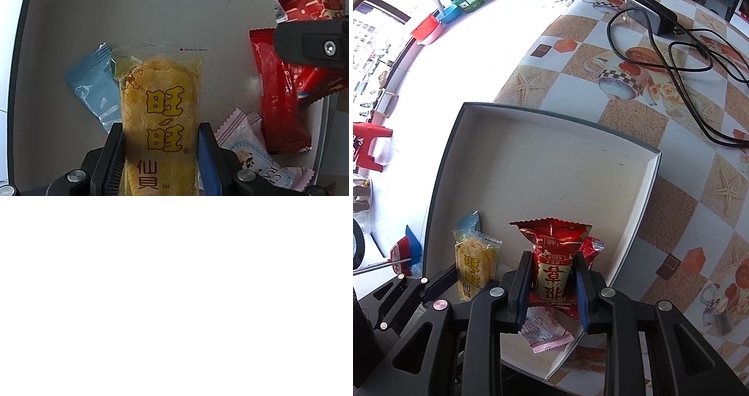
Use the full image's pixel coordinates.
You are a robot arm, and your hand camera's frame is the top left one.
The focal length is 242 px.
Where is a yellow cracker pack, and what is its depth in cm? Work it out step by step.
Position in the image: (156, 127)
Endpoints: (123, 129), (196, 131)
Apparent size = sqrt((196 - 123)^2 + (131 - 129)^2) = 73 px
True size ≈ 3.4 cm
Depth = focal length * true size / apparent size = 242 * 3.4 / 73 = 11.3 cm
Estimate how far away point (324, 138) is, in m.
0.144
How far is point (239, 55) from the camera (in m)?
0.170
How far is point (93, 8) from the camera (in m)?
0.163
